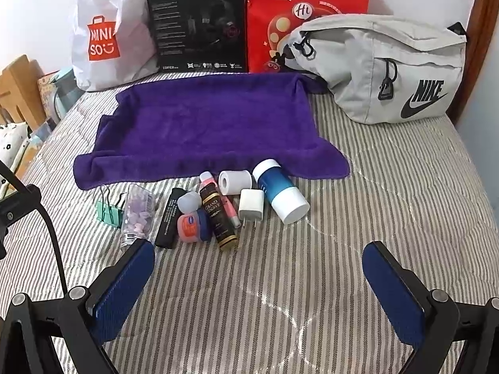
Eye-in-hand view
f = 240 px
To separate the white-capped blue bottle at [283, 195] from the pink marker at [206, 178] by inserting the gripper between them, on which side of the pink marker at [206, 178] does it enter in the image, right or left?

right

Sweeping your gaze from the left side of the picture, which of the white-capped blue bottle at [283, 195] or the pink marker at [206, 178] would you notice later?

the white-capped blue bottle

